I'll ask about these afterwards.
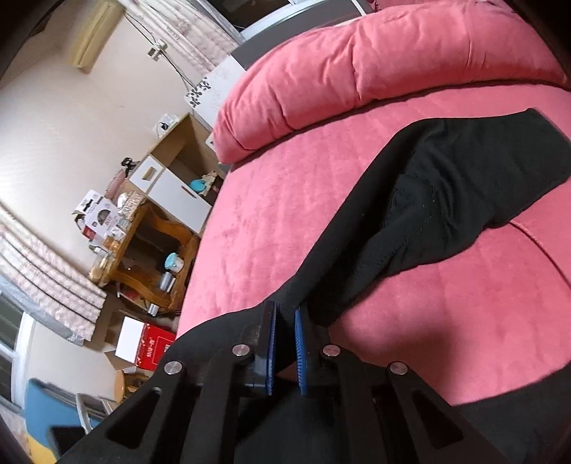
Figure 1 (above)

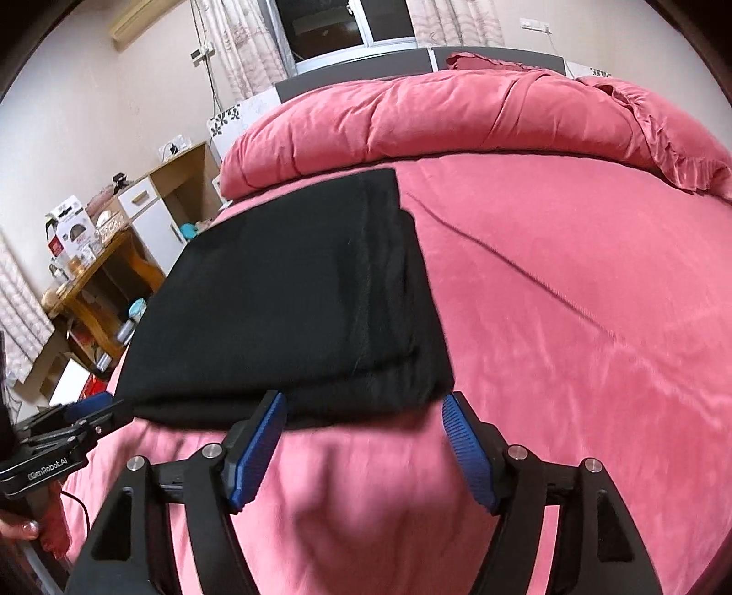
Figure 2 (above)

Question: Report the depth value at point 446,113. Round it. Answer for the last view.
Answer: I'd estimate 0.42m.

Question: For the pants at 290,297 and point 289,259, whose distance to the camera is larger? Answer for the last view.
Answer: Looks like point 289,259.

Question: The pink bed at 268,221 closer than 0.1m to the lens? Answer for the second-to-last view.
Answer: nope

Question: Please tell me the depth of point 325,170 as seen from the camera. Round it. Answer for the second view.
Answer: It's roughly 0.57m from the lens.

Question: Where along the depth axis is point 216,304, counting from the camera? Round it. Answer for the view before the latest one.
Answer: Approximately 0.34m.

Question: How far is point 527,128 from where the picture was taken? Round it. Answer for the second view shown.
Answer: Close to 0.40m.

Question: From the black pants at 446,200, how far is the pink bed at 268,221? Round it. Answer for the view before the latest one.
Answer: I get 0.27m.

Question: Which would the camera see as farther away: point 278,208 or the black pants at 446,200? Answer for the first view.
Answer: Point 278,208 is the more distant one.

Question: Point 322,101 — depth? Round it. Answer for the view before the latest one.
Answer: Close to 0.38m.

